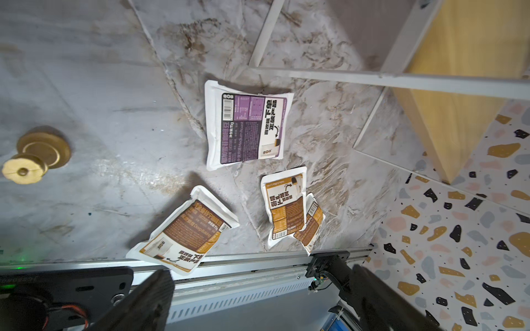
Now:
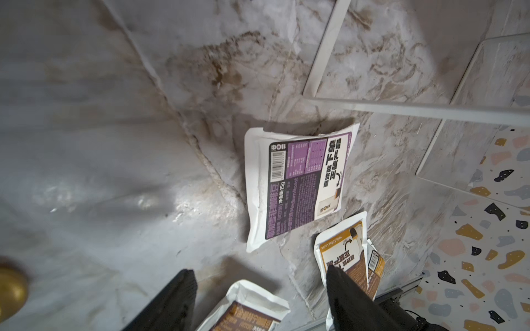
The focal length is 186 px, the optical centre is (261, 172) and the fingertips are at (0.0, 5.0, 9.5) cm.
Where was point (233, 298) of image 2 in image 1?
[195, 197]
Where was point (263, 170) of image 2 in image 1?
[218, 111]
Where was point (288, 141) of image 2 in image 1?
[235, 93]
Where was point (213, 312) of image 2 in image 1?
[181, 205]
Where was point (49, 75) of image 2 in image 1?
[92, 29]
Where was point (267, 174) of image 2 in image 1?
[221, 114]
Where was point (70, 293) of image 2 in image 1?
[91, 167]
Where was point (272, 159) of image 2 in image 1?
[223, 104]
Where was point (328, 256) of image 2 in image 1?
[271, 192]
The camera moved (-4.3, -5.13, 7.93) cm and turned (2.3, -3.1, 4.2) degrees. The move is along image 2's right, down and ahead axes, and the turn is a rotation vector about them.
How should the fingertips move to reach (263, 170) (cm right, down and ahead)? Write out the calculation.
In image 1: (218, 111)
Lens distortion: small, but non-square pixels can throw off triangulation
Depth by eye ≈ 13.6 cm
Right of the camera = (x − centre x) × depth / focal length = (263 − 261) × 13.6 / 186 = 0.1 cm
Down from the camera = (y − centre y) × depth / focal length = (170 − 172) × 13.6 / 186 = -0.1 cm
Offset = (right, down, depth) − fingertips = (0.1, -0.1, 13.6) − (0.0, 5.0, 9.5) = (0.1, -5.1, 4.1) cm
Between the fingers? no
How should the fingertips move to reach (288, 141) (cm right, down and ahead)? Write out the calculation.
In image 1: (235, 93)
Lens distortion: small
Without the rotation = (235, 93) rotated by (-2.3, 3.1, -4.2) degrees = (240, 104)
Disparity in x = 240 − 288 = -48 px
Pixels from centre = 240 − 261 = -21 px
Depth = (focal length × move right − pixels from centre × move ahead) / disparity = (186 × (-4.3) − (-21) × 7.93) / (-48) = (-799.8 − (-166.53)) / (-48) = -633.27 / (-48) = 13.2 cm
Right of the camera = (x − centre x) × depth / focal length = (288 − 261) × 13.2 / 186 = 1.9 cm
Down from the camera = (y − centre y) × depth / focal length = (141 − 172) × 13.2 / 186 = -2.2 cm
Offset = (right, down, depth) − fingertips = (1.9, -2.2, 13.2) − (0.0, 5.0, 9.5) = (1.9, -7.2, 3.7) cm
Between the fingers? no
